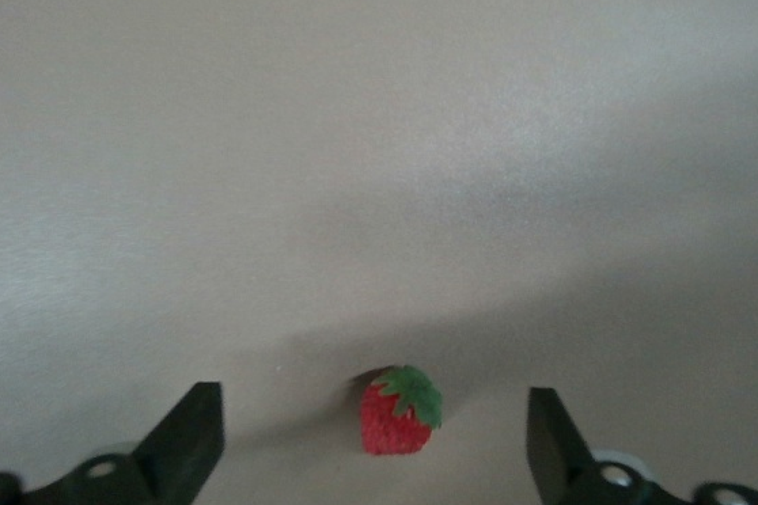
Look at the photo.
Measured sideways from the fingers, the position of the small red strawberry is 0.007m to the right.
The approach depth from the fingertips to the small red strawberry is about 0.029m.
